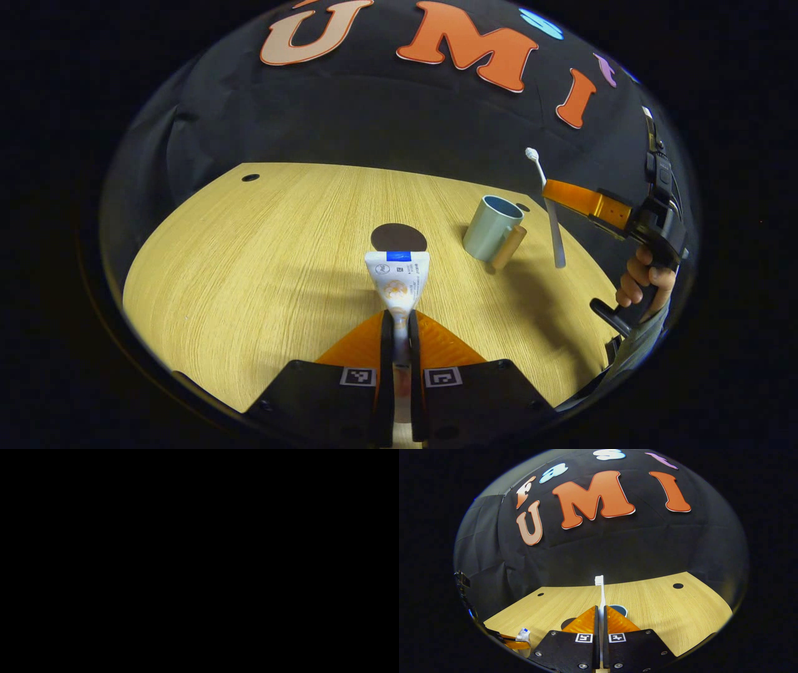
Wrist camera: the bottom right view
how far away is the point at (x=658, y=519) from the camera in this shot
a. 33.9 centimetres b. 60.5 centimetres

a.

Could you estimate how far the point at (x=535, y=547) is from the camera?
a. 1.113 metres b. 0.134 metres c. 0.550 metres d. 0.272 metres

c.

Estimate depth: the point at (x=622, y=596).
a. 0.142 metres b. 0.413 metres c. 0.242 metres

b.

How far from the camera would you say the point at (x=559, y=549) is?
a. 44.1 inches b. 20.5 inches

b.

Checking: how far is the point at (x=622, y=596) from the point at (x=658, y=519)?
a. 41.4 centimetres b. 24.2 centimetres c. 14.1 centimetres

a.

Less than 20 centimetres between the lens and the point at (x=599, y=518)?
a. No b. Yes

a.

